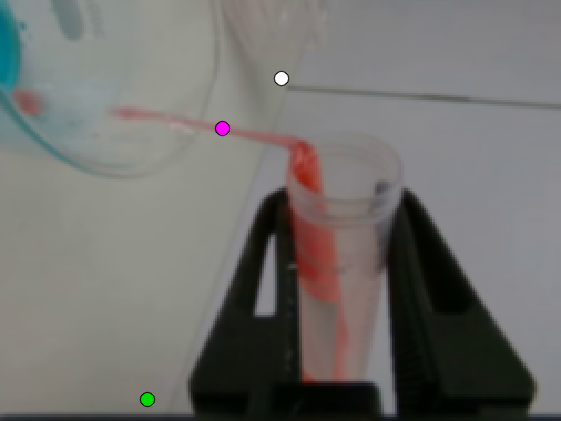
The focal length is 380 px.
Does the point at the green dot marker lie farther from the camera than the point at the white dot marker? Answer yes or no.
no
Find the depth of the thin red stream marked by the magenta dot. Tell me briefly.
0.327 m from the camera.
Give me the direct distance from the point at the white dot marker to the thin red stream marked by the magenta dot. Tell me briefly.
Around 0.128 m, point to point.
